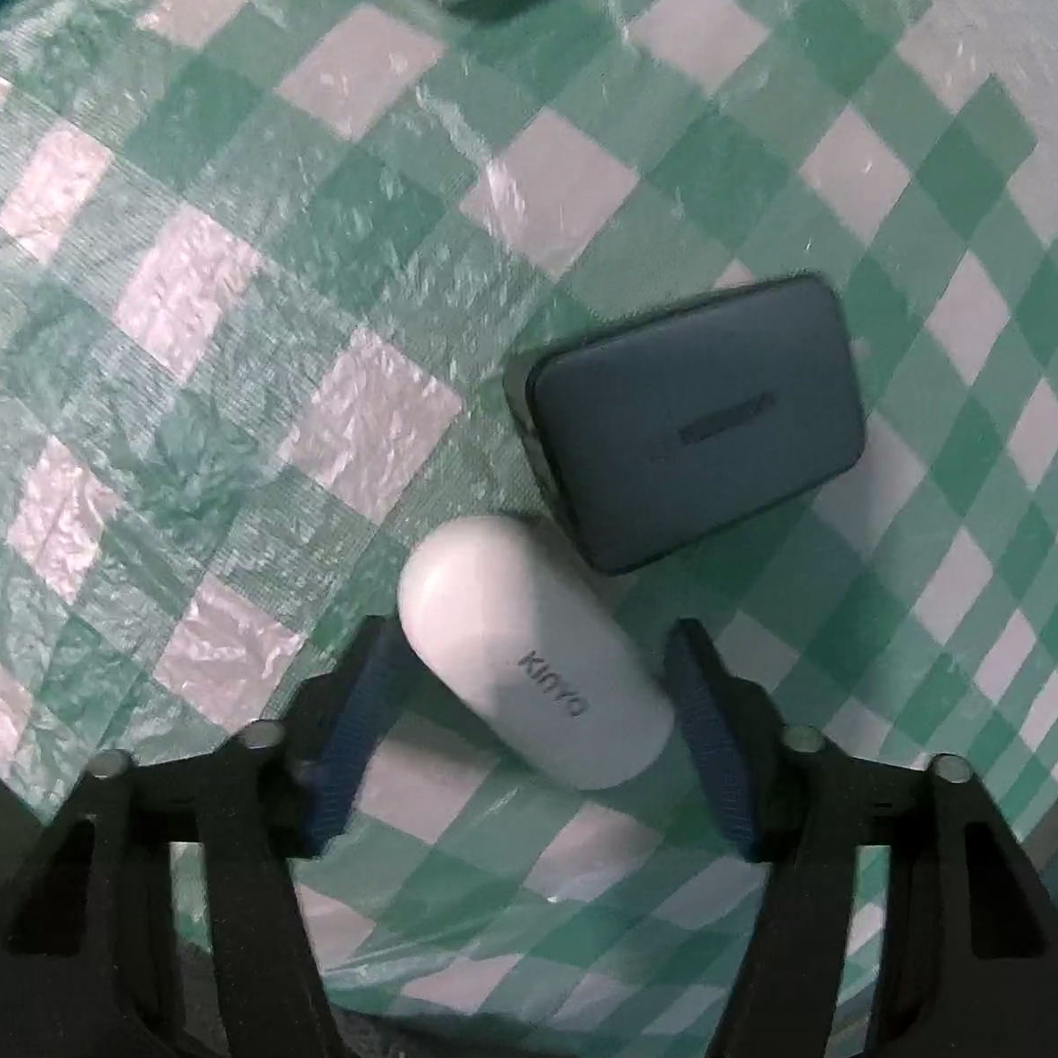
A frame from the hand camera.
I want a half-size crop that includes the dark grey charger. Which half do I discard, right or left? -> Left.
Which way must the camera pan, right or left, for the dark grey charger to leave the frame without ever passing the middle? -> Left.
